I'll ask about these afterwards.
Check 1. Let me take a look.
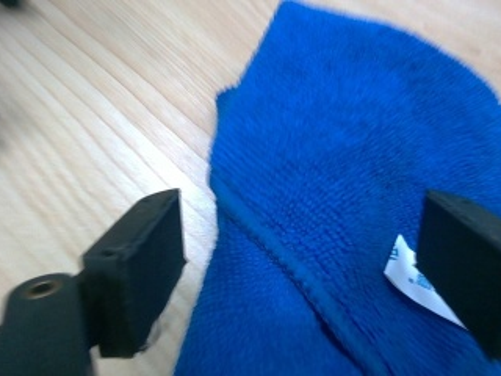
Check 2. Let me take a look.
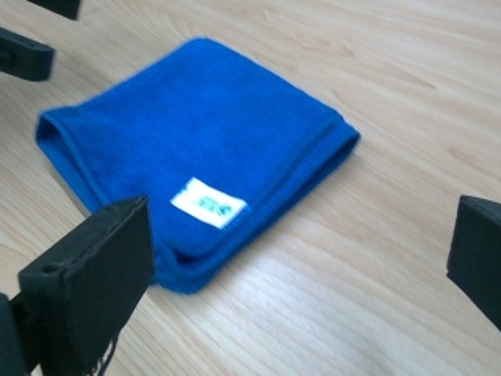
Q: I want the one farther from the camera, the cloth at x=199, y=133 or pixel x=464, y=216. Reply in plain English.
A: Of the cloth at x=199, y=133 and pixel x=464, y=216, the one sitting further away is the cloth at x=199, y=133.
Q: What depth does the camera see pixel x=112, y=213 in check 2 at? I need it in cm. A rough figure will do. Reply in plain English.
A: The depth at pixel x=112, y=213 in check 2 is 8 centimetres.
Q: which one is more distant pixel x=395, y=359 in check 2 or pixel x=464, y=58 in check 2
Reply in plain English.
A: As for pixel x=395, y=359 in check 2 and pixel x=464, y=58 in check 2, the farther away is pixel x=464, y=58 in check 2.
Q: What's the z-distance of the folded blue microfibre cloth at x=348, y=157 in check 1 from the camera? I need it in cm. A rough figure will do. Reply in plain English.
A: In camera coordinates, the folded blue microfibre cloth at x=348, y=157 in check 1 has a depth of 15 centimetres.
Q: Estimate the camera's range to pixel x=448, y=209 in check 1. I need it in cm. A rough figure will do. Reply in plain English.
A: Pixel x=448, y=209 in check 1 is at a depth of 8 centimetres.
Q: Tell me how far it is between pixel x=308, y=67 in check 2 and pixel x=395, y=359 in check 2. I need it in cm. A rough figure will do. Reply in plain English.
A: The straight-line distance between pixel x=308, y=67 in check 2 and pixel x=395, y=359 in check 2 is 22 centimetres.
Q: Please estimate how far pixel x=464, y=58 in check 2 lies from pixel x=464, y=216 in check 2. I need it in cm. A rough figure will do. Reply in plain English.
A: distance from pixel x=464, y=58 in check 2 to pixel x=464, y=216 in check 2 is roughly 24 centimetres
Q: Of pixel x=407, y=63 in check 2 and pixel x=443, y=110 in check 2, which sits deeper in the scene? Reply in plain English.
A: Between pixel x=407, y=63 in check 2 and pixel x=443, y=110 in check 2, the one lying at greater depth is pixel x=407, y=63 in check 2.
